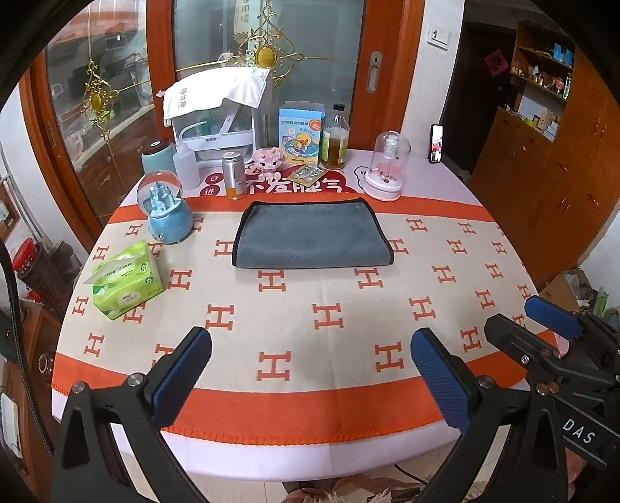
Comparing pixel x=313, y=211 and pixel x=445, y=189, the more distant object is pixel x=445, y=189.
Comparing pixel x=264, y=255 and pixel x=223, y=121, the more distant object is pixel x=223, y=121.
Along the camera's viewing axis, pixel x=479, y=303 is 398 mm out.
Seen from the camera, pixel x=500, y=301 lies at a depth of 401 mm.
The distance between the camera and pixel x=176, y=194 comes out to 407 mm.
Measured point to point, pixel x=500, y=301 and pixel x=445, y=189 are 424 mm apart.
The straight-line distance between pixel x=223, y=121 and pixel x=479, y=303 is 784 mm.
